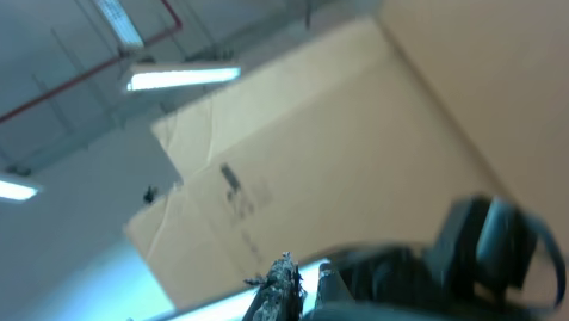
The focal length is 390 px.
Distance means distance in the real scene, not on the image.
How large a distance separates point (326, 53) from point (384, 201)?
0.42 metres

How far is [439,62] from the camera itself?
0.87m

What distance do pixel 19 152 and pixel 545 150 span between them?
13.623 feet

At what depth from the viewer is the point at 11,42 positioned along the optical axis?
2.88 metres

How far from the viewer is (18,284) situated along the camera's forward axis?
3606mm

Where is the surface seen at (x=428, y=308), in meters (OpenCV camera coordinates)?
(0.097, 0.099, 0.256)

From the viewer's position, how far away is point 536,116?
0.71 m

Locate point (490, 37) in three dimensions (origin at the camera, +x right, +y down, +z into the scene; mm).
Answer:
(392, -233, 694)

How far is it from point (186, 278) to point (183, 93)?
3327 mm

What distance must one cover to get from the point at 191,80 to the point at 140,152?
89.3 centimetres

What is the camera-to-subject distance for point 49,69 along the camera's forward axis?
3.26m

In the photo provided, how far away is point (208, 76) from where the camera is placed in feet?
12.06

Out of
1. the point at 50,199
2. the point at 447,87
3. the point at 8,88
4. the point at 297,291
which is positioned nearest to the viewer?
the point at 297,291

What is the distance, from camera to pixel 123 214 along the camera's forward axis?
371.5 centimetres

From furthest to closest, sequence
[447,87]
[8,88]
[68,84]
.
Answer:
[68,84], [8,88], [447,87]

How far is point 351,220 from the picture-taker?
91.4 centimetres

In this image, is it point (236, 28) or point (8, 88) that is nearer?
point (8, 88)

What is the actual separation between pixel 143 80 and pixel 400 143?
2760 millimetres

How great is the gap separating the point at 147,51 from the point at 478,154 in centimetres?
334.0

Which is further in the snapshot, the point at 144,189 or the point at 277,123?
the point at 144,189

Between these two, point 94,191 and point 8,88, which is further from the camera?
point 94,191

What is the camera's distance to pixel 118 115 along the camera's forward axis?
3885 millimetres

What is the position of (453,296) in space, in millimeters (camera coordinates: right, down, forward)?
(117, 94, 263)
